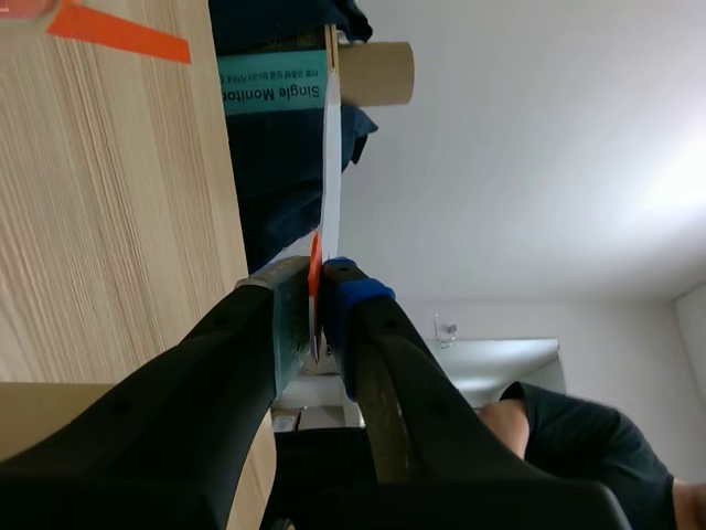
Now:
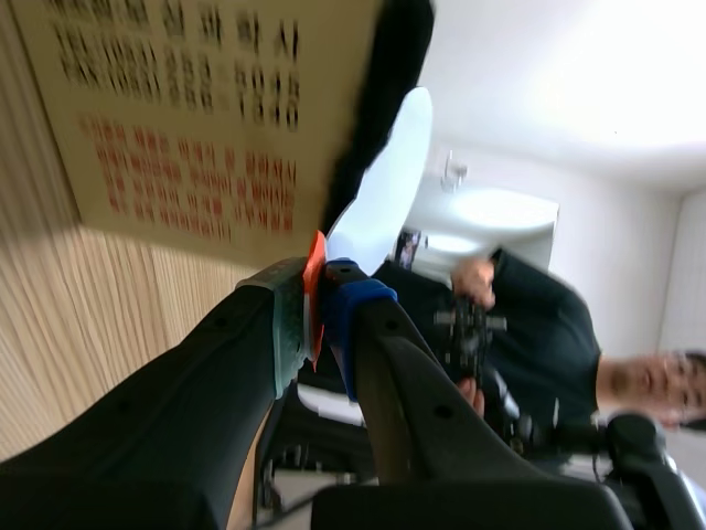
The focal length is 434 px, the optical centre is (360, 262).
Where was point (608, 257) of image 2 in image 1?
[626, 380]
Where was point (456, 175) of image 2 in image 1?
[447, 333]
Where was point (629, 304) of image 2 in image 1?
[669, 426]
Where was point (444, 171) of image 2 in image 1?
[434, 333]
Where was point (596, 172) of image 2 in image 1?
[580, 299]
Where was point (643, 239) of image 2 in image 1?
[653, 352]
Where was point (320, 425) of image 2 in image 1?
out of view
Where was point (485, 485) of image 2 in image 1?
on the gripper
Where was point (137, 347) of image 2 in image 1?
out of view
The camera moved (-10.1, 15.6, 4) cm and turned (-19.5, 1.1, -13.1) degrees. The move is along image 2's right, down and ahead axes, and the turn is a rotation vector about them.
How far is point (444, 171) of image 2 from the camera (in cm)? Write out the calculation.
Same point in image 1: (434, 333)
Lens distortion: small
Without the rotation = (434, 333) rotated by (19.5, -1.1, 13.1) degrees = (424, 199)
Shift in y = 199 − 171 = 28 px
Pixels from centre = 199 − 262 = -63 px
Depth = (focal length × move down − pixels from centre × move ahead) ÷ shift = (434 × 15.6 − (-63) × 4) ÷ 28 = (6770.4 − (-252)) ÷ 28 = 7022.4 ÷ 28 = 250.8 cm
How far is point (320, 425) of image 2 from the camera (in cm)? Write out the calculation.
Same point in image 1: out of view, so can't triangulate
Depth ≈ 71.3 cm
